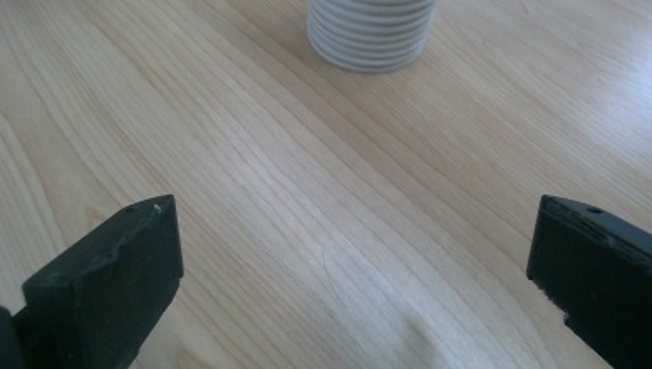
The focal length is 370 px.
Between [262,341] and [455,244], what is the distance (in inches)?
3.45

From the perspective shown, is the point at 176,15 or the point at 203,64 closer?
the point at 203,64

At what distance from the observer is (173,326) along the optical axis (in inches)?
5.20

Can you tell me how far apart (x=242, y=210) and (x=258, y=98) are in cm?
6.7

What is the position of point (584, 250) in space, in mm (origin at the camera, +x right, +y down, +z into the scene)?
(54, 14, 76)

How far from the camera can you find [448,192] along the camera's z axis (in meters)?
0.17

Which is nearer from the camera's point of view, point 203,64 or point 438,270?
point 438,270

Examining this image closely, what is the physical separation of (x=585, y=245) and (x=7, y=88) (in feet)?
0.84

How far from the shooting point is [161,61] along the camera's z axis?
204 millimetres

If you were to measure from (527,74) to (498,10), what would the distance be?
0.206 feet

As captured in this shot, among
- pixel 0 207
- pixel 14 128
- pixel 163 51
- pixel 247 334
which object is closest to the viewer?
pixel 247 334

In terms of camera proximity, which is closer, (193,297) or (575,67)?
(193,297)

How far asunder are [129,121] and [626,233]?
195 millimetres

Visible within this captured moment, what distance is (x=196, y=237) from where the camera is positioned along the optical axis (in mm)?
150

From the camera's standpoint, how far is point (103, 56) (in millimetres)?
203

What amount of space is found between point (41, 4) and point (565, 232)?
300 mm

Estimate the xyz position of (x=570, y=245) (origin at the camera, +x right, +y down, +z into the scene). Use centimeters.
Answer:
(5.3, 1.3, 7.9)

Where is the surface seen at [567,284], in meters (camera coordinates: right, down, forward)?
(0.053, 0.022, 0.081)

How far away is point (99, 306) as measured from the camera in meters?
0.06

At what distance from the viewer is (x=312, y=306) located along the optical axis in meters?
0.14

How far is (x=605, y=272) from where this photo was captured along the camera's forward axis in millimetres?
71

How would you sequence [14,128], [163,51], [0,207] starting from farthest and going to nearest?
[163,51]
[14,128]
[0,207]

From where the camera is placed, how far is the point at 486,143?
186mm
